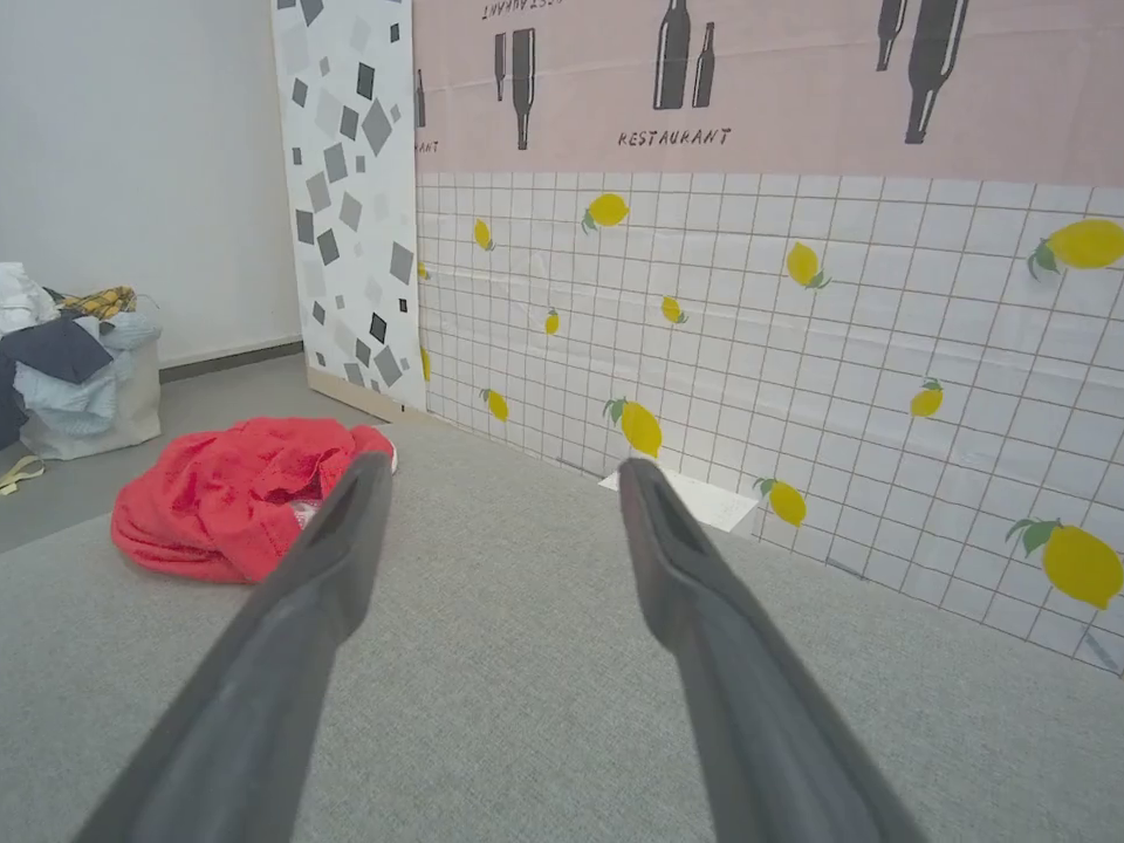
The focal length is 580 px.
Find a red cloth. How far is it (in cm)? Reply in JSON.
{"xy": [201, 516], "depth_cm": 36.7}
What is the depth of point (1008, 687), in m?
0.284
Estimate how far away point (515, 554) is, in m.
0.390
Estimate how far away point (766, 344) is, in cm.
82.2
